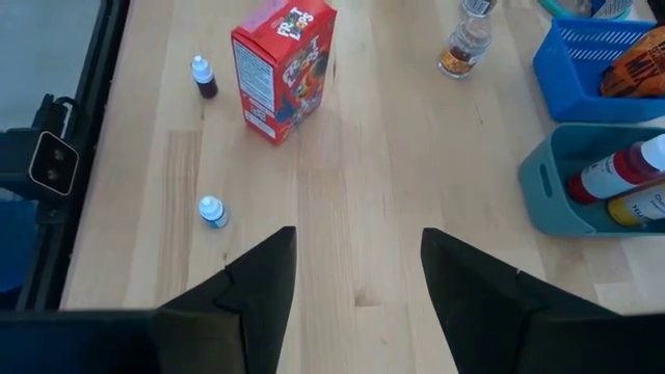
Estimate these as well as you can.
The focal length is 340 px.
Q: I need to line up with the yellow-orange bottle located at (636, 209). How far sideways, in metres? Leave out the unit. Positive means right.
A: +0.286
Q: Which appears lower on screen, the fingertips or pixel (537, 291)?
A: pixel (537, 291)
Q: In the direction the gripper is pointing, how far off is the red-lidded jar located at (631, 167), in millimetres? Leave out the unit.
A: 183
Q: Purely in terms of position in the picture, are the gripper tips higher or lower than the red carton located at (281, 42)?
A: lower
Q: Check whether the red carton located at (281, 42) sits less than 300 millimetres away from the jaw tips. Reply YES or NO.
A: YES
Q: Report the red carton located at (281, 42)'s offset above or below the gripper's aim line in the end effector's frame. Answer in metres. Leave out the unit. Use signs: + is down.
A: -0.067
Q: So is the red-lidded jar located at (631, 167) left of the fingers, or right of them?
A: right
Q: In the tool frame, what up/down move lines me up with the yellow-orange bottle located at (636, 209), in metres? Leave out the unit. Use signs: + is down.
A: +0.080
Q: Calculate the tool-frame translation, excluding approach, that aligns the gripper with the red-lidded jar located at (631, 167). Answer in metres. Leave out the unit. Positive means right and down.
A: +0.250, +0.032
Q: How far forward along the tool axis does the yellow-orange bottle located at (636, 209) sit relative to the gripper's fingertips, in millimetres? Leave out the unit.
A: 202
